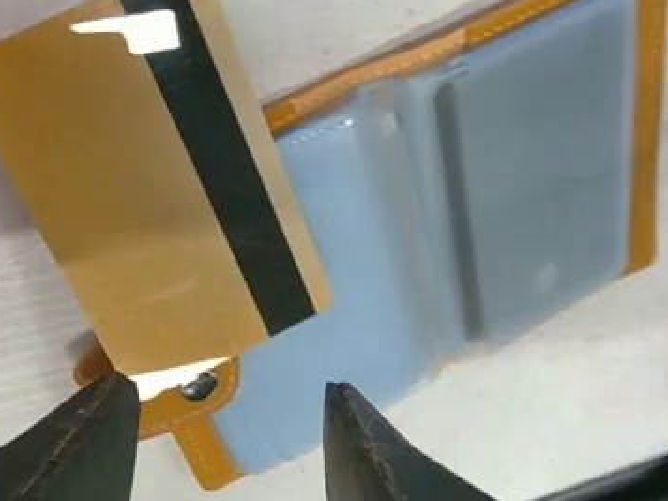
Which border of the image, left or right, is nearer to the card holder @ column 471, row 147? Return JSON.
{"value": "right"}
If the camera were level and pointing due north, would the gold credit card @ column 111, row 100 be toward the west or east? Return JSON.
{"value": "west"}
